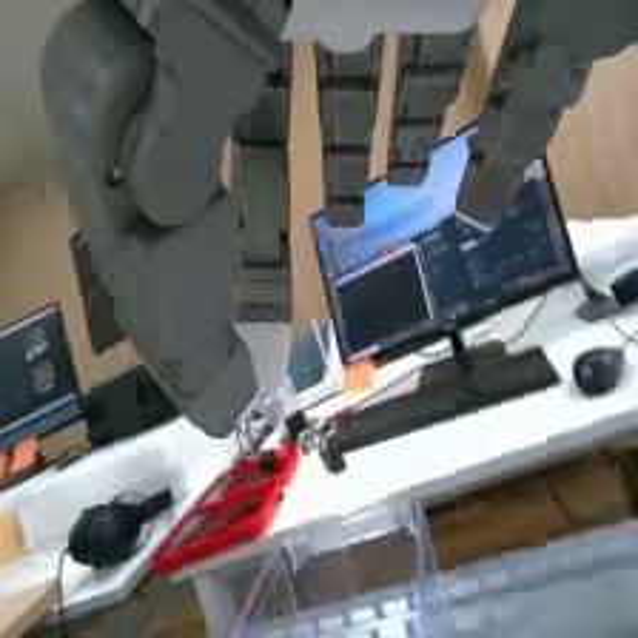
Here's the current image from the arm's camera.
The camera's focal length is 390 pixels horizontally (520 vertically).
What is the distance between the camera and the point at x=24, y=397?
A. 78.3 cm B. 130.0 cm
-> B
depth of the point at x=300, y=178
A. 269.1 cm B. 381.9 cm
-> A
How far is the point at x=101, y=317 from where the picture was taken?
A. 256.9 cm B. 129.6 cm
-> B
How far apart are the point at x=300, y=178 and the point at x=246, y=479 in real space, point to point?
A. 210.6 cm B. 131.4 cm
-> A
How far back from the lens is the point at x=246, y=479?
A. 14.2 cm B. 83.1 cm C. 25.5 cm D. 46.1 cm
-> B
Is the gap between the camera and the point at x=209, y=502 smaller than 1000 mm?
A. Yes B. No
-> A
